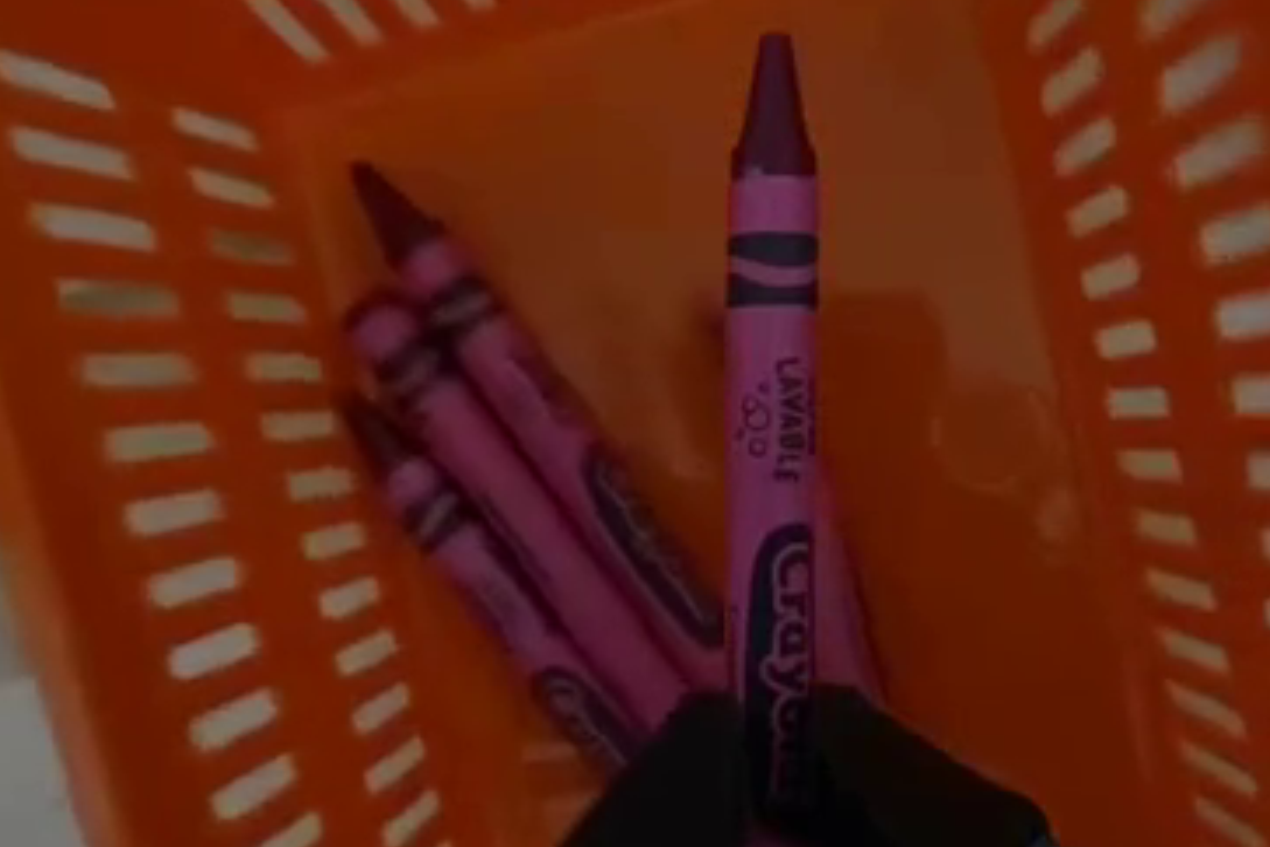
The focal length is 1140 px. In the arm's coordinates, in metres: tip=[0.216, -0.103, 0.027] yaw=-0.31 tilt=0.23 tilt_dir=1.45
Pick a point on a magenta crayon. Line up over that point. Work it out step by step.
Magenta crayon: pixel (771, 460)
Where the gripper would land: (768, 652)
Gap right in the image ≈ -0.001 m
Gap up in the image ≈ 0.027 m
Image right, in the arm's axes = (cos(yaw), sin(yaw)) = (cos(-0.31), sin(-0.31)) = (0.952, -0.305)
Image up, in the arm's axes = (-sin(yaw), cos(yaw)) = (0.305, 0.952)
Move = gap right * image right + gap up * image up = -0.001 * (0.952, -0.305) + 0.027 * (0.305, 0.952) = (0.007, 0.026) m
New position = tip + move = (0.216, -0.103) + (0.007, 0.026) = (0.223, -0.077) m
Length of the move = sqrt(0.007^2 + 0.026^2) = 0.027 m
Lined up before the move (within 0.02 m)? 0.027 >= 0.02, so no
